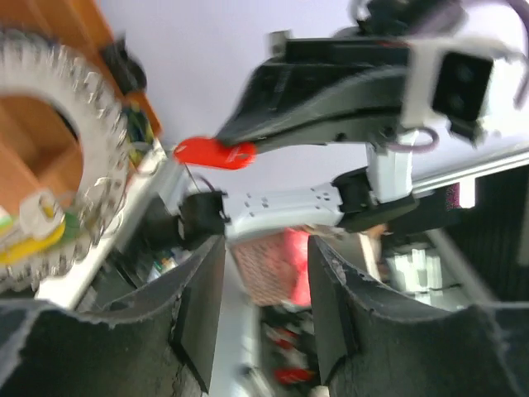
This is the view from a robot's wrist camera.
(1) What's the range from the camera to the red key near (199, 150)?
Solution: 17.8 centimeters
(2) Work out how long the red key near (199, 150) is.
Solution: 4.5 centimeters
